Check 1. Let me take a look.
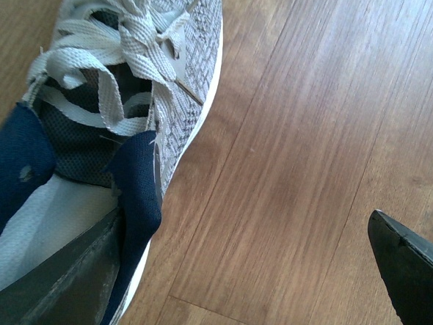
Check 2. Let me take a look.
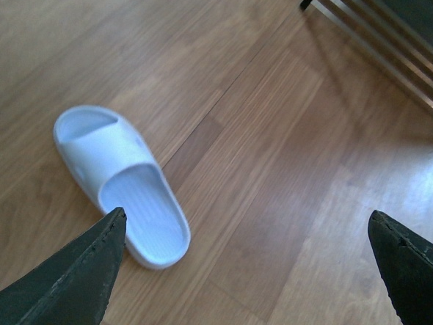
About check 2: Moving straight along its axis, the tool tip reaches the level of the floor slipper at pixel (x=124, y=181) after 0.24 m.
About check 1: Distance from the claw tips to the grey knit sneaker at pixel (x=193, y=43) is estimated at 0.09 m.
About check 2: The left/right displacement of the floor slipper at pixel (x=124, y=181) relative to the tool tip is 0.14 m left.
